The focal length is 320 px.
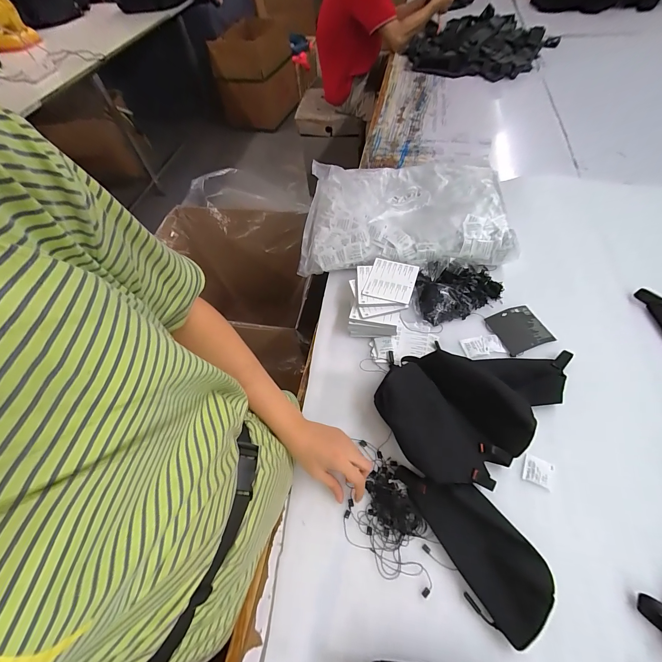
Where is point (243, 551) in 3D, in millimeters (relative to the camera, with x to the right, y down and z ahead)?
(-91, 228, 328)

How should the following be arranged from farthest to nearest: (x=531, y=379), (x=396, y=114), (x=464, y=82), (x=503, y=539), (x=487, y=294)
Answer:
(x=464, y=82) → (x=396, y=114) → (x=487, y=294) → (x=531, y=379) → (x=503, y=539)

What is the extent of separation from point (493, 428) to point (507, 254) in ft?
1.324

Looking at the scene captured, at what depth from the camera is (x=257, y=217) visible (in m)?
1.120

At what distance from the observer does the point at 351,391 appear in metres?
0.568

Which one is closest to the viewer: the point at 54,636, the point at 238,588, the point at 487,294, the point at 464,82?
the point at 54,636

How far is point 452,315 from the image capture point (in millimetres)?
636

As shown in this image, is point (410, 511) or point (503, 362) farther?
point (503, 362)

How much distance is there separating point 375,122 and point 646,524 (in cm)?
130.8

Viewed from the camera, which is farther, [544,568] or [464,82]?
[464,82]

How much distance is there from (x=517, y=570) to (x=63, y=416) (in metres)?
0.502

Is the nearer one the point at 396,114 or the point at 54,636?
the point at 54,636

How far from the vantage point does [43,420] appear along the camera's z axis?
0.164 metres

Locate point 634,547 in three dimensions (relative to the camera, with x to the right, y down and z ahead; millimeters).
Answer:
(406, 290, 425)

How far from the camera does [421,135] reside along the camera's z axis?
3.709 feet

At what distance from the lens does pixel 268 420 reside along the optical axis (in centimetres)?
43.8

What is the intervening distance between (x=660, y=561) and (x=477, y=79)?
72.02 inches

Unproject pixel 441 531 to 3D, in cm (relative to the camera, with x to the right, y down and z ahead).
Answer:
(15.1, 27.6, 43.5)

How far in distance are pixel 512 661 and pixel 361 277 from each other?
57.7cm

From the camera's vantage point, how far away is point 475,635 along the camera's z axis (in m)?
0.379

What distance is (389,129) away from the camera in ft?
3.800

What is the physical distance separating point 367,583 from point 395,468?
149mm

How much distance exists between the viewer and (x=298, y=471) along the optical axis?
1.583 ft
